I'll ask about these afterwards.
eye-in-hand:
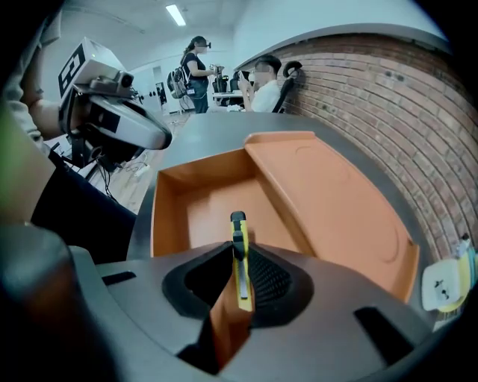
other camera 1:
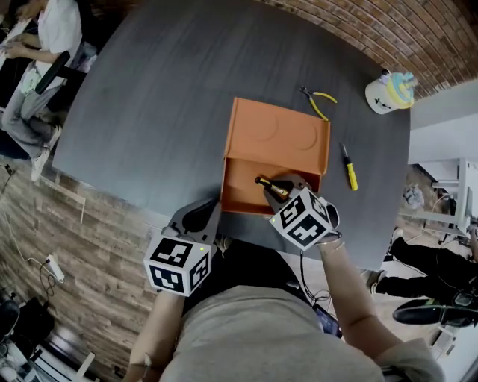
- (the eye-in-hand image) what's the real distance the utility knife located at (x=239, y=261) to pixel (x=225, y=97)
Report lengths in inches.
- The 3D distance between the utility knife located at (x=239, y=261) and pixel (x=225, y=97) comes to 76.0 inches.
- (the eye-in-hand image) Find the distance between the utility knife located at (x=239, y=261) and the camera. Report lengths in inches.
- The utility knife located at (x=239, y=261) lies at roughly 4.1 inches from the camera.
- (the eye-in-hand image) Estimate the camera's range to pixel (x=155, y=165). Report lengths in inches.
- Along the camera's viewing axis, pixel (x=155, y=165) is 48.8 inches out.
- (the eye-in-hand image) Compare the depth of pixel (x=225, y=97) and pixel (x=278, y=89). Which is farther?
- As for pixel (x=225, y=97) and pixel (x=278, y=89), the farther away is pixel (x=225, y=97).
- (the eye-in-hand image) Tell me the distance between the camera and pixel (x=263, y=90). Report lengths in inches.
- From the look of it, pixel (x=263, y=90) is 29.5 inches from the camera.
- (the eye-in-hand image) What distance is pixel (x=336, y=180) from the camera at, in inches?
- Seen from the camera, pixel (x=336, y=180) lies at a depth of 4.1 inches.
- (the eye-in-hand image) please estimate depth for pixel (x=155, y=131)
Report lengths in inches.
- The estimated depth of pixel (x=155, y=131) from the camera is 3.6 inches.
